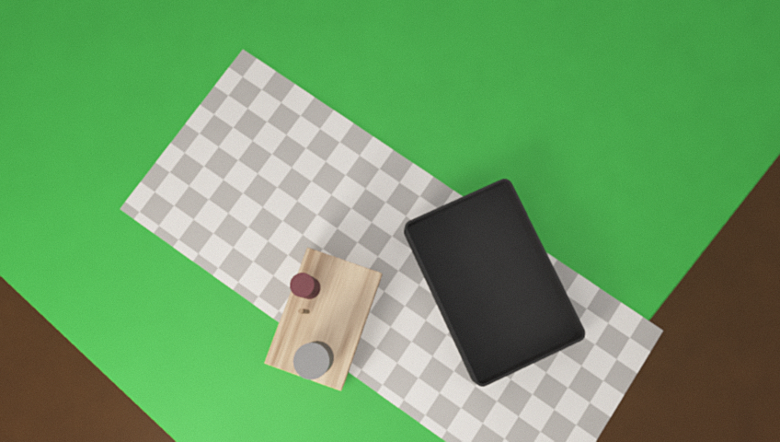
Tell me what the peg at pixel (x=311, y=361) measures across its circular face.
about 3.1cm
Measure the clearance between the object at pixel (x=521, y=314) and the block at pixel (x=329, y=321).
about 3.7cm
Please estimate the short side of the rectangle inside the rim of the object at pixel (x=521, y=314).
about 11.1cm
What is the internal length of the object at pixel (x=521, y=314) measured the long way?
about 16.7cm
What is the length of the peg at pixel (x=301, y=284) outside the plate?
about 5.4cm
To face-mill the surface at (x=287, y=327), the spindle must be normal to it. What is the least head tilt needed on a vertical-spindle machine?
about 0 degrees
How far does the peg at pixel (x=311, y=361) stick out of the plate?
about 4.6cm
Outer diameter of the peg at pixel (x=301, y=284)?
about 2.1cm
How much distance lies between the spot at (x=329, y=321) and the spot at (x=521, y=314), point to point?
about 19.0cm
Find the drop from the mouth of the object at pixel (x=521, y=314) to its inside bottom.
about 2.5cm
